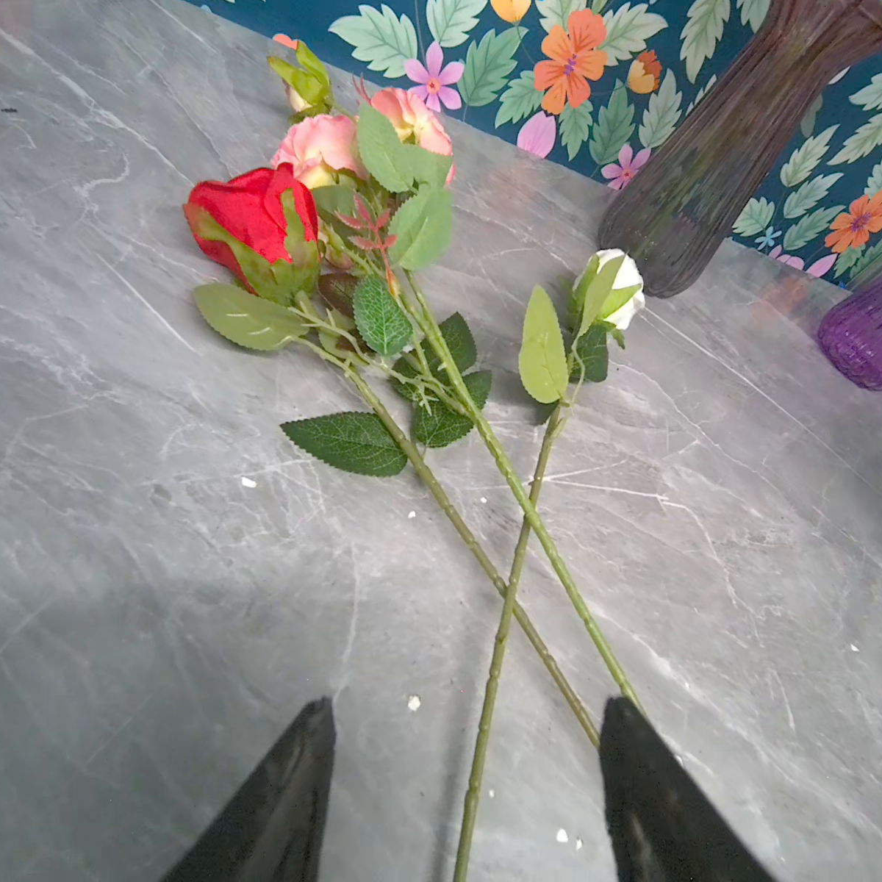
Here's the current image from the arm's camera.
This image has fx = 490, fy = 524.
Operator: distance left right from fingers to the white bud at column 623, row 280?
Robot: The lateral offset of the white bud at column 623, row 280 from the gripper fingertips is 10.8 cm right.
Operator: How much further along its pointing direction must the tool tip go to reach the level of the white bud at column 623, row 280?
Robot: Moving straight along its axis, the tool tip reaches the level of the white bud at column 623, row 280 after 28.8 cm.
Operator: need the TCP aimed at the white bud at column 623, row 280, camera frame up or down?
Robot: Going by the hand-eye camera, the hand must shift toward the white bud at column 623, row 280 up.
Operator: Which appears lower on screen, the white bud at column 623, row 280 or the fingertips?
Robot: In the picture, the fingertips appear lower than the white bud at column 623, row 280.
